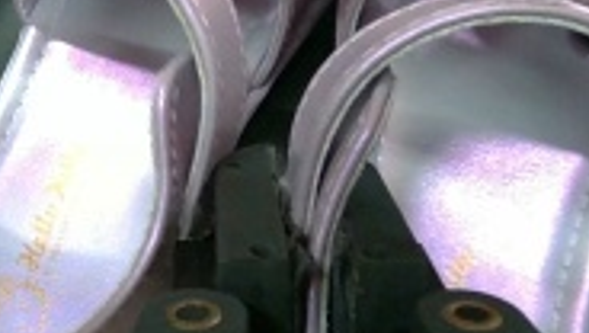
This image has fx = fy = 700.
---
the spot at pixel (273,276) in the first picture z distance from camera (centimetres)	8.1
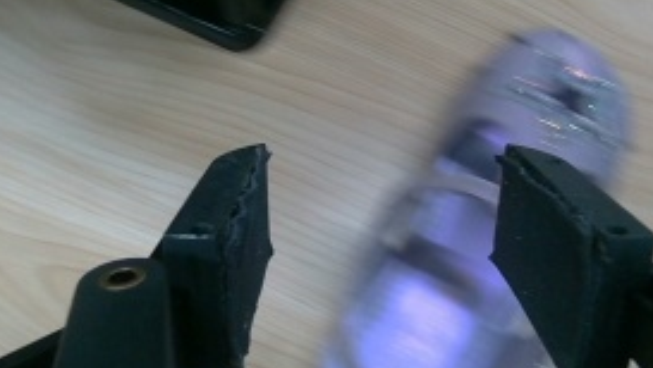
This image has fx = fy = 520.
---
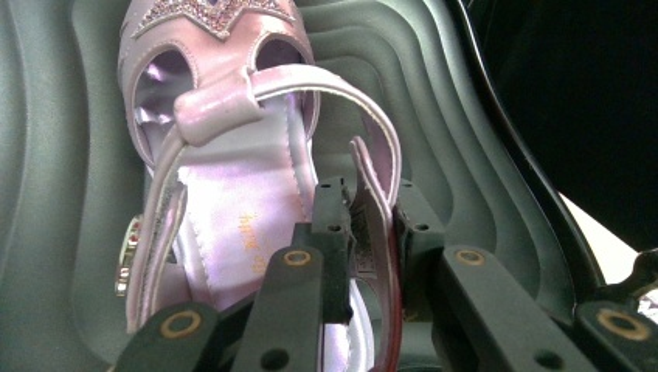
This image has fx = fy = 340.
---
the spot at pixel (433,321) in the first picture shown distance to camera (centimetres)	7.2
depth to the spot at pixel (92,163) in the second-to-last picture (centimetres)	22.3
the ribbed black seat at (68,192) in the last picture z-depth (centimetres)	12.2
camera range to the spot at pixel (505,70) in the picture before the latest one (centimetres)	19.7
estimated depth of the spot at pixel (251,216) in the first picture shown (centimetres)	9.0
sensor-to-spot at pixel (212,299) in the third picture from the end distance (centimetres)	7.5
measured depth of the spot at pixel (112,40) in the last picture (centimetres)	14.6
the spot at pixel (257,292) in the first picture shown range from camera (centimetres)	8.1
